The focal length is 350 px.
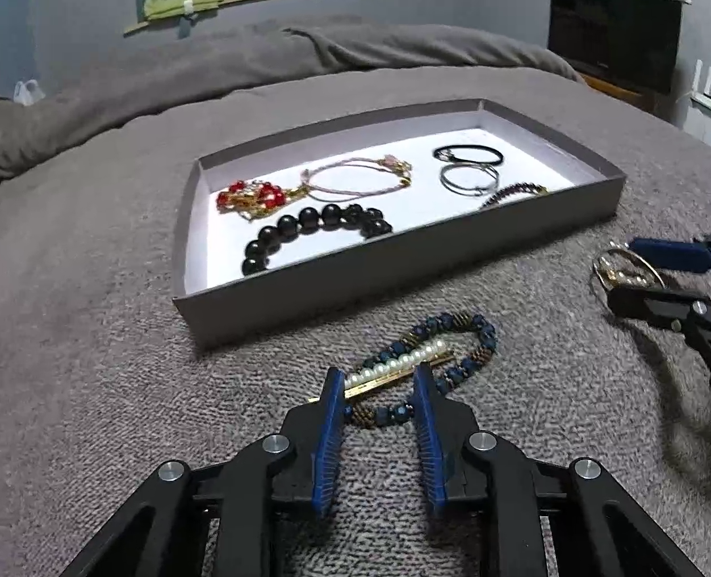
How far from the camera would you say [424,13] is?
1888 mm

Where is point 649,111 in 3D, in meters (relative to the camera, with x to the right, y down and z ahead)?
(1.264, -0.788, 0.968)

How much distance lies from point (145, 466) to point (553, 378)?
0.170m

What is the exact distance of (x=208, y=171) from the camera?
0.906ft

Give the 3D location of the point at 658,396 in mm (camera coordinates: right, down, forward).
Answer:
(133, 48, 106)

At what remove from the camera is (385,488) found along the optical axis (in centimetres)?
10.2

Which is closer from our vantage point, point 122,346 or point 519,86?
point 122,346

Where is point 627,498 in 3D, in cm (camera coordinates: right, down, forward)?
(5.8, 4.6, 4.8)

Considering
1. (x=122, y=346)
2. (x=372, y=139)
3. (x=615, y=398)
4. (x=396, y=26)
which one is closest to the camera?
(x=615, y=398)

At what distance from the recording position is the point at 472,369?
13.3 cm

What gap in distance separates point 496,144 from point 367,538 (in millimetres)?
333

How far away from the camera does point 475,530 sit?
0.086 meters

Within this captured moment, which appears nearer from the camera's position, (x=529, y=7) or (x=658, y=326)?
(x=658, y=326)

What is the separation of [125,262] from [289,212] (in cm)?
13.2

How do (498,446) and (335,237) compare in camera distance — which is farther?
(335,237)

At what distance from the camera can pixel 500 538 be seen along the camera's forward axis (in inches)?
1.87

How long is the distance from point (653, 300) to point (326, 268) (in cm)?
15.1

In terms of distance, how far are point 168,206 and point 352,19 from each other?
1264mm

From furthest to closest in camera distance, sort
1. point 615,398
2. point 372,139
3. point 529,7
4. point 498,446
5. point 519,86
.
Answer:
1. point 529,7
2. point 519,86
3. point 372,139
4. point 615,398
5. point 498,446

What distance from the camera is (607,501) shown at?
0.161 ft

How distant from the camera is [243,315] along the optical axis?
0.496 ft

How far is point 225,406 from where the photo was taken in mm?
133

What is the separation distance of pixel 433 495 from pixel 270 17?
7.930 ft
